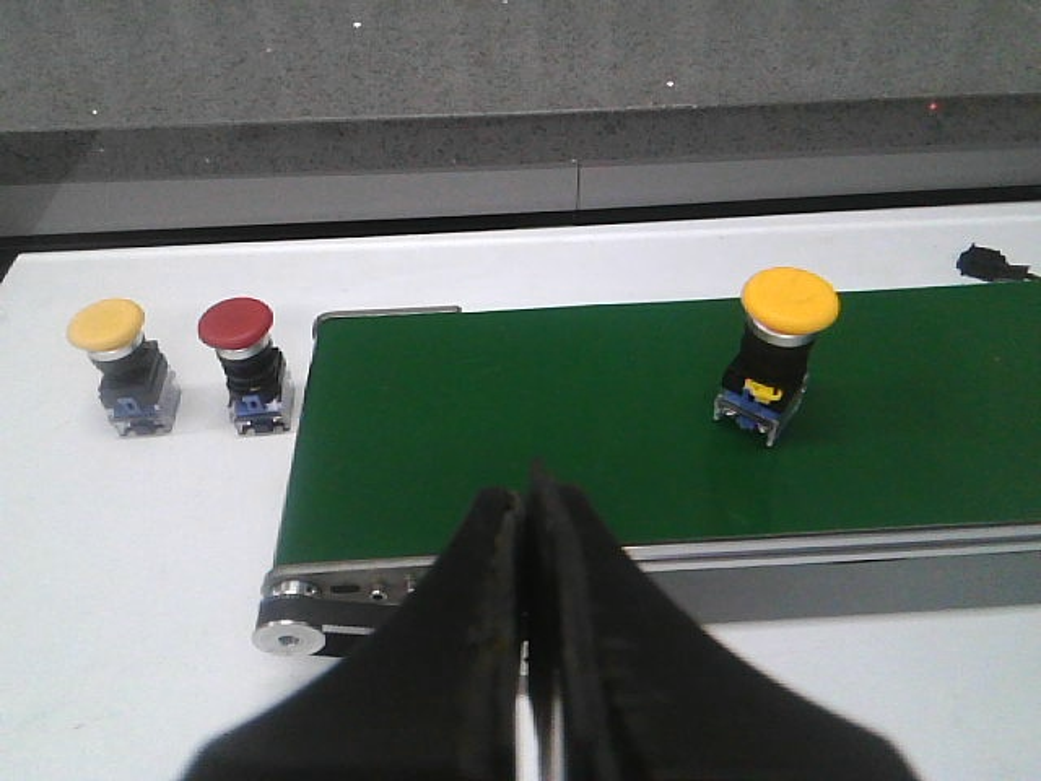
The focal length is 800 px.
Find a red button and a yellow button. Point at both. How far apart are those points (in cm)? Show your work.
Red button: pixel (233, 324), depth ≈ 42.1 cm
Yellow button: pixel (792, 301), depth ≈ 32.4 cm
Gap in the image plane ≈ 26.1 cm
Depth gap = 42.1 - 32.4 = 9.7 cm
Straight-line distance = √(gap in the image plane² + depth gap²) = √(26.1² + 9.7²) = 27.8 cm
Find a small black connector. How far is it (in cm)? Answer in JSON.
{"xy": [984, 264], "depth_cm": 54.8}
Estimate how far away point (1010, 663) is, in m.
0.360
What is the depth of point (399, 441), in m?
0.370
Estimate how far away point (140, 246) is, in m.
0.592
